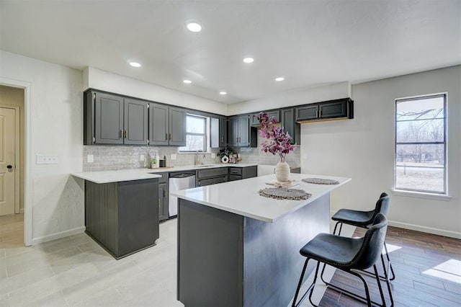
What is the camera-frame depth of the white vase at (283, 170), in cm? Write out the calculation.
Edge pixels: (282, 161), (282, 182)
Real size across the view ~ 21.2 cm
Size in pixels = 182 - 161 = 21 px
Focal length ~ 210 px
Distance from the camera = focal length * real size / size in pixels = 210 * 21.2 / 21 = 212.0 cm
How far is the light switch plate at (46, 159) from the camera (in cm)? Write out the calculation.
Edge pixels: (35, 159), (57, 159)
Real size across the view ~ 31.7 cm
Size in pixels = 57 - 35 = 22 px
Distance from the camera = focal length * real size / size in pixels = 210 * 31.7 / 22 = 302.6 cm
